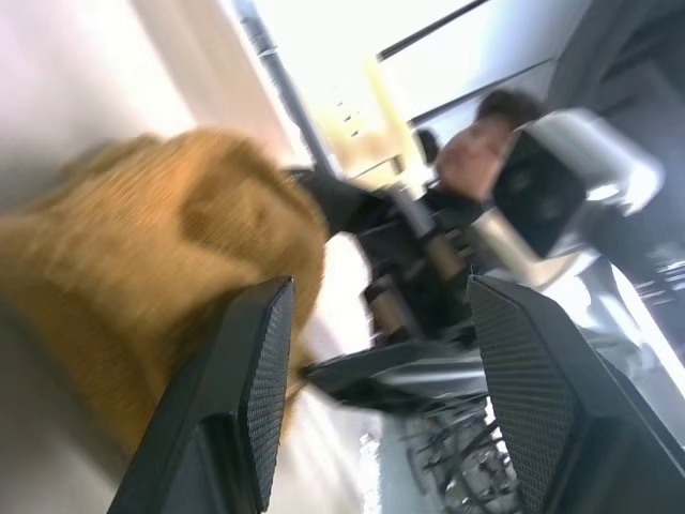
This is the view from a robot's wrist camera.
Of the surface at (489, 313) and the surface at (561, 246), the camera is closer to the surface at (489, 313).
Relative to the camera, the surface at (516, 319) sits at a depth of 3.1 inches.
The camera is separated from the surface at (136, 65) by 7.2 inches.
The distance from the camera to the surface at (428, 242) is 6.3 inches.
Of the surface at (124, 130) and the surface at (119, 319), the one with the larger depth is the surface at (124, 130).
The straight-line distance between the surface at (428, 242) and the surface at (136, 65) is 5.8 inches.
